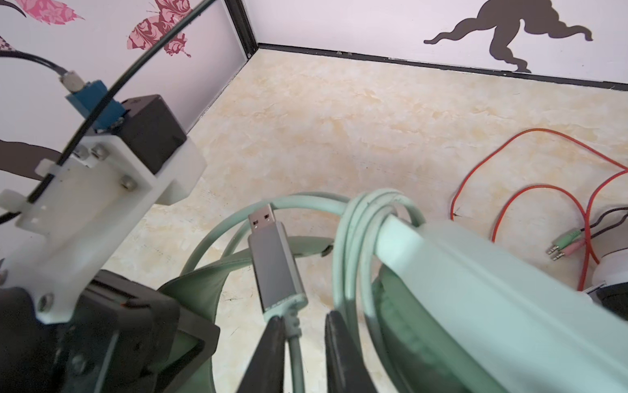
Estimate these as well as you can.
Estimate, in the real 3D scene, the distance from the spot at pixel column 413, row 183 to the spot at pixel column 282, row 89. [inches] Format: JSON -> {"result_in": 13.8}
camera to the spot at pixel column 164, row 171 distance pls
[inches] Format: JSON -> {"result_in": 5.0}
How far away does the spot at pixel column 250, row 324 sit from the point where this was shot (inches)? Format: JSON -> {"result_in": 14.6}
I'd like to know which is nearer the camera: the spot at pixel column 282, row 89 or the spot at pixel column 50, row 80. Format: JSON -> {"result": "spot at pixel column 50, row 80"}
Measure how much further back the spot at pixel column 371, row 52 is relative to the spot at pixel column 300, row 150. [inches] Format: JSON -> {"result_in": 4.6}
